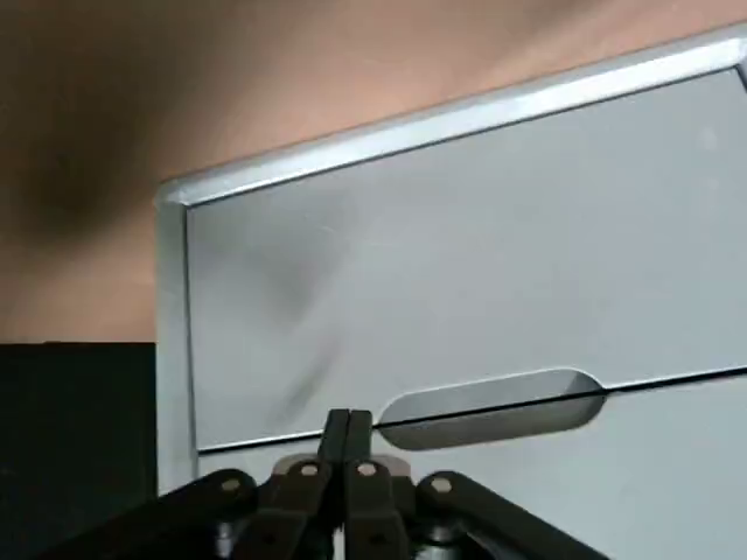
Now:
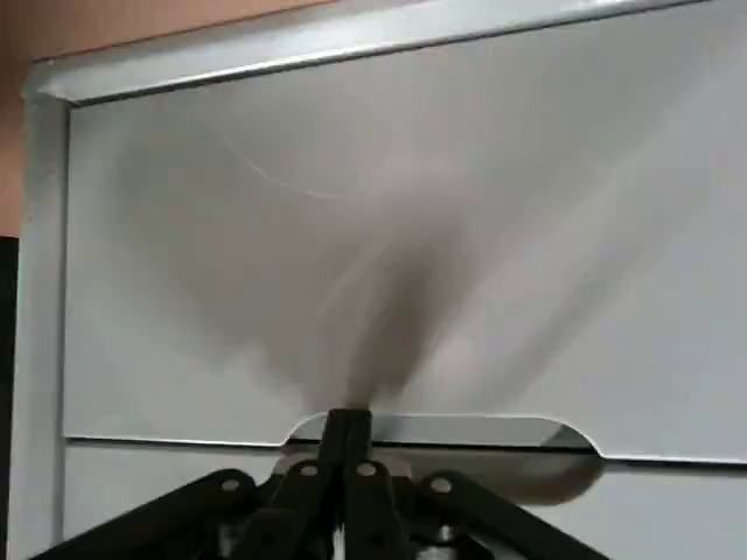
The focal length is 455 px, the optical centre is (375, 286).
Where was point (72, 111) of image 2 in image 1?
[189, 211]
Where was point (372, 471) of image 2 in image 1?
on the gripper
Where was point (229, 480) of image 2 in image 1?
on the gripper
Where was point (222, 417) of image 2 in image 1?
[328, 411]
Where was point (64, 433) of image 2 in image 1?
[198, 447]
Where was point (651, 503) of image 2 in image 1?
[649, 413]
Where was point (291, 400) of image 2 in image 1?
[381, 389]
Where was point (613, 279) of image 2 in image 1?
[591, 268]
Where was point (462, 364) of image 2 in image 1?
[501, 341]
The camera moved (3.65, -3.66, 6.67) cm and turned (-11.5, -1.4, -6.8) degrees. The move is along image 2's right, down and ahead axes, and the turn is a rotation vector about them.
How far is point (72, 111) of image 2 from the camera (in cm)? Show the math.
In image 1: (189, 211)
Lens distortion: small
Without the rotation = (189, 211) rotated by (11.5, 1.4, 6.8) degrees = (207, 91)
Parallax in x = 207 − 72 = 135 px
Pixels from centre = 207 − 375 = -168 px
Depth = (focal length × move right − pixels from centre × move ahead) ÷ parallax = (455 × 3.65 − (-168) × 6.67) ÷ 135 = (1660.75 − (-1120.56)) ÷ 135 = 2781.31 ÷ 135 = 20.6 cm
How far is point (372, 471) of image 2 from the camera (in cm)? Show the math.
In image 1: it moves with the camera, so can't triangulate
Depth ≈ 10.7 cm
